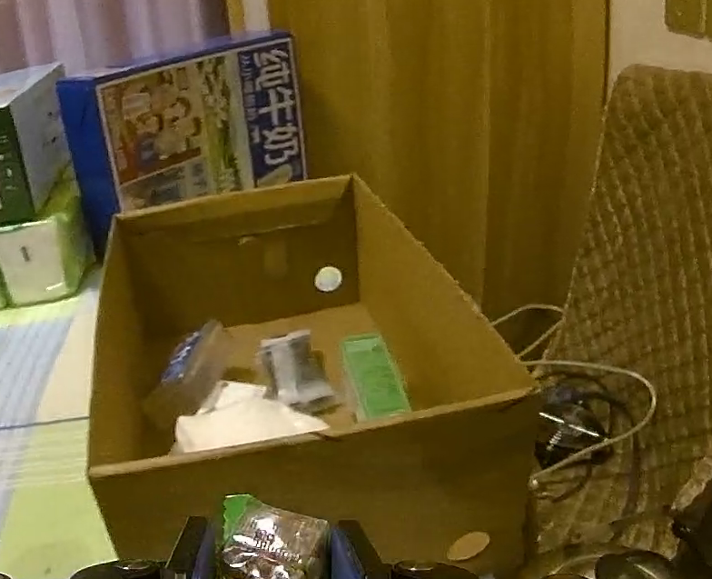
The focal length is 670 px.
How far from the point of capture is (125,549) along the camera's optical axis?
0.950 feet

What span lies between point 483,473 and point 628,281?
0.64 m

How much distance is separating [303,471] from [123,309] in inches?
10.53

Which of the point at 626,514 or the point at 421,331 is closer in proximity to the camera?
the point at 421,331

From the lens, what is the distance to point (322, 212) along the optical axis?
59.7 centimetres

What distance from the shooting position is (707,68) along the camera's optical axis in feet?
2.44

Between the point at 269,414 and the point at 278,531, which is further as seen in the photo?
the point at 269,414

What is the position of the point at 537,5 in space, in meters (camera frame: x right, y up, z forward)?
(0.268, 0.412, 0.904)

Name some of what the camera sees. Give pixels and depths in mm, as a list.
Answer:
- quilted chair (701, 308): 725 mm
- small snack packet (274, 549): 122 mm
- white cloth (245, 422): 420 mm
- box (320, 472): 298 mm
- green carton (374, 376): 453 mm

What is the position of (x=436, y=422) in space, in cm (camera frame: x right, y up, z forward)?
(3.7, -5.9, 30.2)

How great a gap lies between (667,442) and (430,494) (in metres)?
0.59

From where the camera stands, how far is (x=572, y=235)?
109.2 cm

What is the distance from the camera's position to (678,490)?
0.74 meters

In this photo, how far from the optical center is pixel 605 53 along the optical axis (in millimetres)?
955

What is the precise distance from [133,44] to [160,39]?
0.07 m

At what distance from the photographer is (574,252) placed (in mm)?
1105

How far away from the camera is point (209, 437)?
1.334 feet

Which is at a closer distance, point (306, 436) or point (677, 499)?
point (306, 436)
